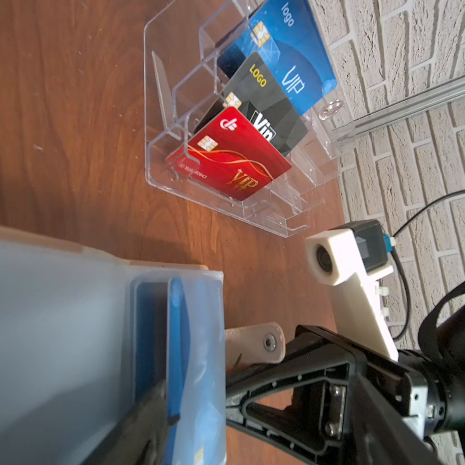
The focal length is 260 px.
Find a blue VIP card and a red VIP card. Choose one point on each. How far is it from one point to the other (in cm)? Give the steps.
Blue VIP card: pixel (282, 34), depth ≈ 16.0 cm
Red VIP card: pixel (241, 160), depth ≈ 18.6 cm
Gap across the image ≈ 7.1 cm
Depth gap = 18.6 − 16.0 = 2.6 cm
Total distance = √(gap across the image² + depth gap²) = √(7.1² + 2.6²) = 7.6 cm
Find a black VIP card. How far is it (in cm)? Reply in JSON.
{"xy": [254, 92], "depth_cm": 16.0}
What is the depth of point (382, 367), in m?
0.163
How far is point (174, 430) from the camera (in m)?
0.089
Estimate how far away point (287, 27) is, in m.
0.159
